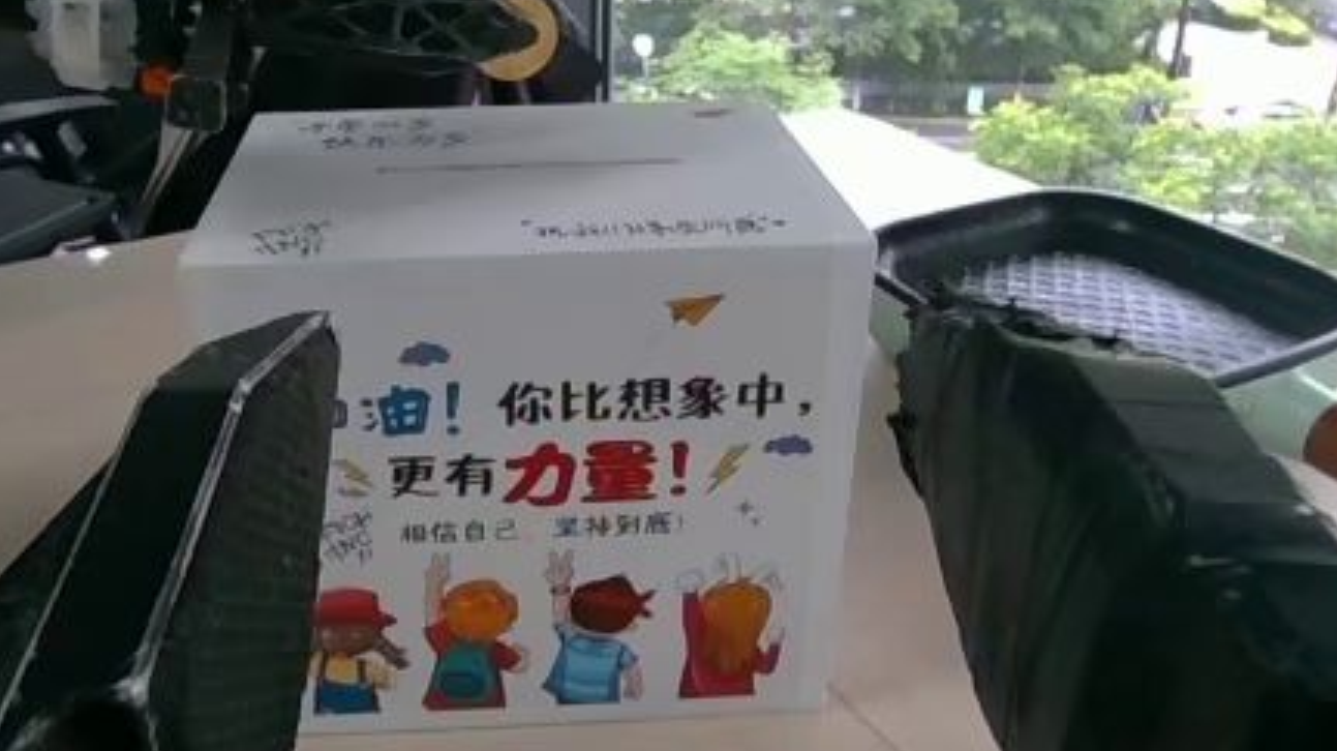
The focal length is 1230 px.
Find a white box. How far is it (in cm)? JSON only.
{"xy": [594, 302], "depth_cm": 27.3}
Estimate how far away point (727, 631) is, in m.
0.306
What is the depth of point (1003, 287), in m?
0.518
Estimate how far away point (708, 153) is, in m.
0.326
